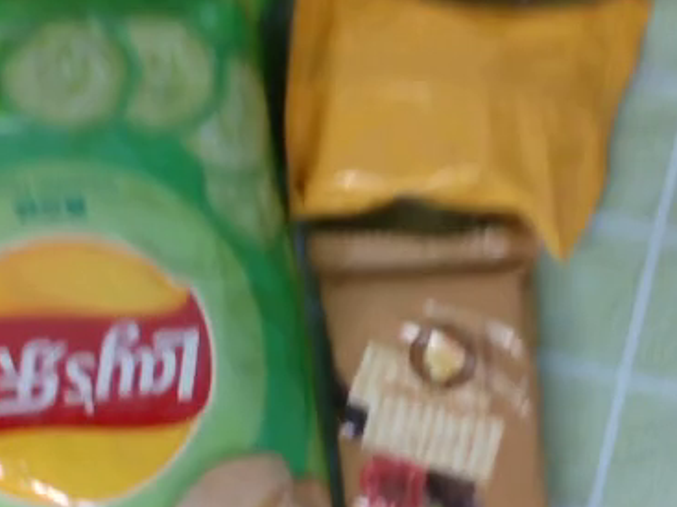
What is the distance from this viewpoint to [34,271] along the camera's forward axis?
0.854 ft

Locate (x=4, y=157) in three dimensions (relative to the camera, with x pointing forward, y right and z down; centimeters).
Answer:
(26.3, -7.6, -2.2)

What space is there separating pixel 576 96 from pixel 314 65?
0.227 feet

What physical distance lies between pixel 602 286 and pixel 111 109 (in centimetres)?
13.3

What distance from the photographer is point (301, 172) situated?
300 mm

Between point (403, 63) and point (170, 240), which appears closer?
point (170, 240)

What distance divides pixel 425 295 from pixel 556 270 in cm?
3.7

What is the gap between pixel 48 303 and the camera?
260 millimetres

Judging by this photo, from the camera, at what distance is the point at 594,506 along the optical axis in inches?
11.51

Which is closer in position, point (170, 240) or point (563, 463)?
point (170, 240)

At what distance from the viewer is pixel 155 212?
0.878 feet

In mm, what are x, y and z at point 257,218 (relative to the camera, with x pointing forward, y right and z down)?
(281, -20, -9)

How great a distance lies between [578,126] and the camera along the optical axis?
27.9 cm

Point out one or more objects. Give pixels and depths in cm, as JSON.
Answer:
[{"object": "brown bar", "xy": [441, 502], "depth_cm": 28.7}, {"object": "small yellow packet", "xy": [449, 106], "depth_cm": 28.9}]

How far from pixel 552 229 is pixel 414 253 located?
0.124 ft

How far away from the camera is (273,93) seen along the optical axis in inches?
12.67

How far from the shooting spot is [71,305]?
260mm
